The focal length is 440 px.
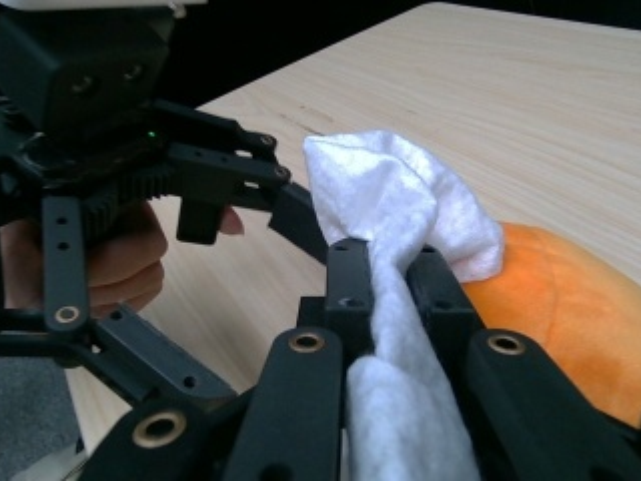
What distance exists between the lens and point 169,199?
15.33 inches

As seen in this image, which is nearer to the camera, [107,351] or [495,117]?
[107,351]

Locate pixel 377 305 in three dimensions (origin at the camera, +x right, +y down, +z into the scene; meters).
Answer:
(0.011, 0.012, 0.082)

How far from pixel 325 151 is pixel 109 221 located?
0.085 metres

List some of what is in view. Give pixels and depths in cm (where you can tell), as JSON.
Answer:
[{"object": "plush", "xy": [573, 321]}, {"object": "wipe", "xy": [393, 189], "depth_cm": 11.1}]

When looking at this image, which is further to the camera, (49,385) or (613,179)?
(49,385)

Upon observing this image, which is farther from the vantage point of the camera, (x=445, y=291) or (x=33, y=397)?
(x=33, y=397)

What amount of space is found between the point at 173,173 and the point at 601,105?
35.9 cm

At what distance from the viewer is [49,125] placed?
146 millimetres

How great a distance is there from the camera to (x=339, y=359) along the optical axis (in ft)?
0.212

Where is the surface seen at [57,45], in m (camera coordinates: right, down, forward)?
(-0.078, -0.058, 0.132)

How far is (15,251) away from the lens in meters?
0.155

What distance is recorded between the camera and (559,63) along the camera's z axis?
0.423 m

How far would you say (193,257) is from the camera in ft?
1.063

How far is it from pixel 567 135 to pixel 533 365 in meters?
0.335

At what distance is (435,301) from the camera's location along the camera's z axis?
0.258ft

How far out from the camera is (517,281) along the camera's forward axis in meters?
0.115

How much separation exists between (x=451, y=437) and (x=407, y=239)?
4.6 centimetres
